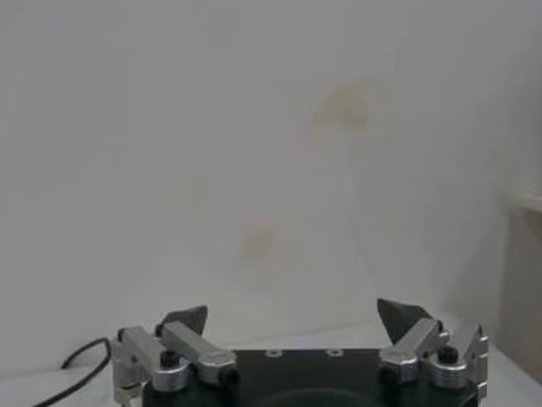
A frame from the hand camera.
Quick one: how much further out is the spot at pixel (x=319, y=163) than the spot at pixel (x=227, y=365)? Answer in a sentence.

The extra depth of the spot at pixel (x=319, y=163) over the spot at pixel (x=227, y=365) is 47.8 cm.

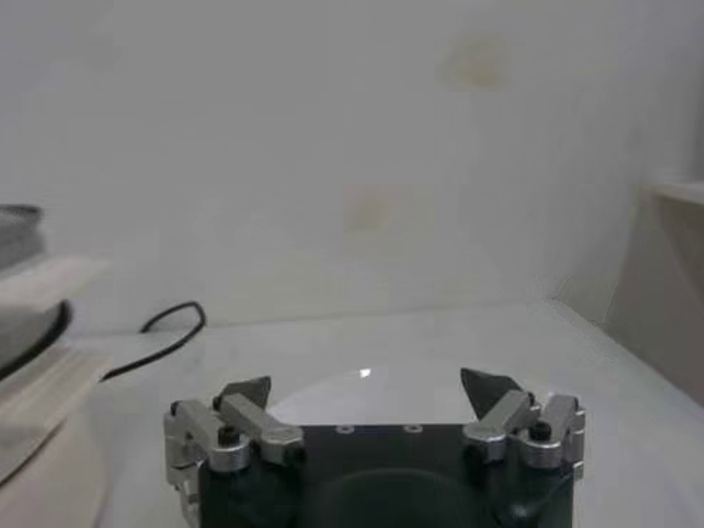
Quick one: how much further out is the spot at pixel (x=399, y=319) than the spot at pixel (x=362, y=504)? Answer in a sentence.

The extra depth of the spot at pixel (x=399, y=319) over the spot at pixel (x=362, y=504) is 52.7 cm.

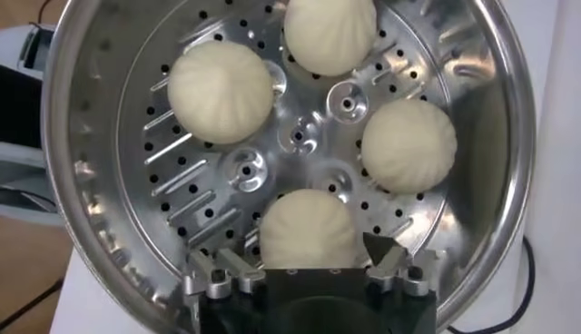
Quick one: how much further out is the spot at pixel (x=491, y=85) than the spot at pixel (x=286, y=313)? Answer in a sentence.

The extra depth of the spot at pixel (x=491, y=85) over the spot at pixel (x=286, y=313) is 9.1 cm.

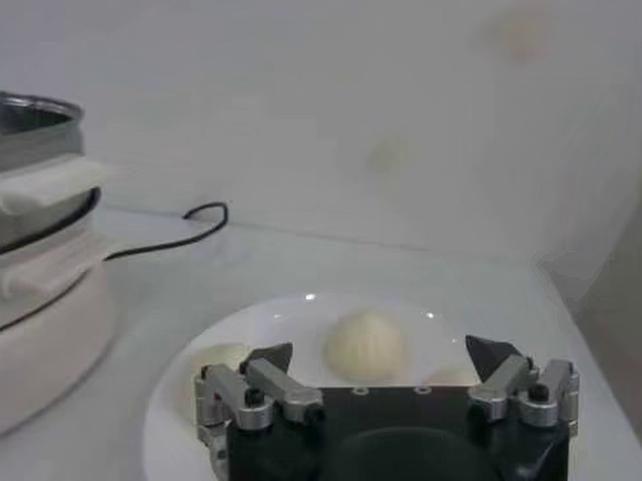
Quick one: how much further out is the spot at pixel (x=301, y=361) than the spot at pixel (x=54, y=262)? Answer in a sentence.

The extra depth of the spot at pixel (x=301, y=361) over the spot at pixel (x=54, y=262) is 10.5 cm.

